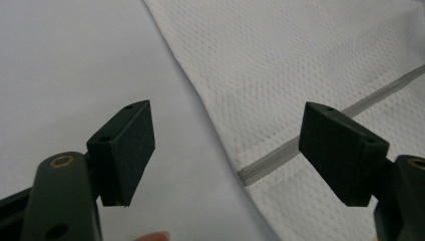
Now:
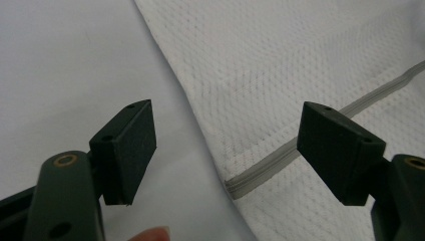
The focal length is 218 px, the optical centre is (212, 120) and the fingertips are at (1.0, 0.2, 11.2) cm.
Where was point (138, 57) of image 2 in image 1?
[163, 74]
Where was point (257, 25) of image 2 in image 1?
[261, 43]
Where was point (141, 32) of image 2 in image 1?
[166, 54]
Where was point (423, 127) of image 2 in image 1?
[422, 125]
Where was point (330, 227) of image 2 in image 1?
[332, 213]
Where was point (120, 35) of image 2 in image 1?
[149, 57]
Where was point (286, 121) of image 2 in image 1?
[289, 122]
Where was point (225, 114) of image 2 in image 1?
[236, 117]
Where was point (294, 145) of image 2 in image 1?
[296, 143]
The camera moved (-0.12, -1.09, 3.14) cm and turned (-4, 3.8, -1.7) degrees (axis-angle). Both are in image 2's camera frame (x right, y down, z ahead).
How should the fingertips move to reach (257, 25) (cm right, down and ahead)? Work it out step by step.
Match in image 1: (261, 43)
Lens distortion: small
With the camera's turn undone = (261, 43) rotated by (4, -3.8, 1.7) degrees = (250, 28)
Shift in x = 250 − 257 = -7 px, too small to triangulate
Depth by eye ≈ 19.2 cm
Right of the camera = (x − centre x) × depth / focal length = (257 − 212) × 19.2 / 218 = 4.0 cm
Down from the camera = (y − centre y) × depth / focal length = (25 − 120) × 19.2 / 218 = -8.4 cm
Offset = (right, down, depth) − fingertips = (4.0, -8.4, 19.2) − (1.0, 0.2, 11.2) = (3.0, -8.6, 8.0) cm
If I closed now, would that point be between the fingertips? no
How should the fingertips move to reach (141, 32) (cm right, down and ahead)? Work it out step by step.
Match in image 1: (166, 54)
Lens distortion: small
With the camera's turn undone = (166, 54) rotated by (4, -3.8, 1.7) degrees = (152, 34)
Shift in x = 152 − 141 = 11 px
Pixels from centre = 152 − 212 = -60 px
Depth = (focal length × move right − pixels from centre × move ahead) / shift = (218 × (-0.12) − (-60) × 3.14) / 11 = (-26.16 − (-188.4)) / 11 = 162.24 / 11 = 14.7 cm
Right of the camera = (x − centre x) × depth / focal length = (141 − 212) × 14.7 / 218 = -4.8 cm
Down from the camera = (y − centre y) × depth / focal length = (32 − 120) × 14.7 / 218 = -5.9 cm
Offset = (right, down, depth) − fingertips = (-4.8, -5.9, 14.7) − (1.0, 0.2, 11.2) = (-5.8, -6.1, 3.5) cm
If I closed now, would that point be between the fingertips? no
